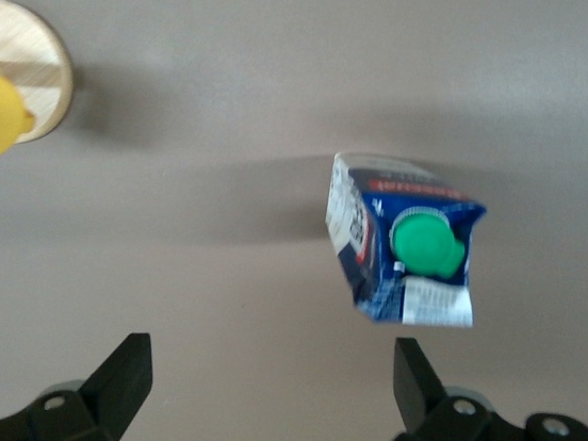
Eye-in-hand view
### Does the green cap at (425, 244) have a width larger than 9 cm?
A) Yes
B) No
B

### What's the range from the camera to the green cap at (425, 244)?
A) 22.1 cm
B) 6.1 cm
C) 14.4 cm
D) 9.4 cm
A

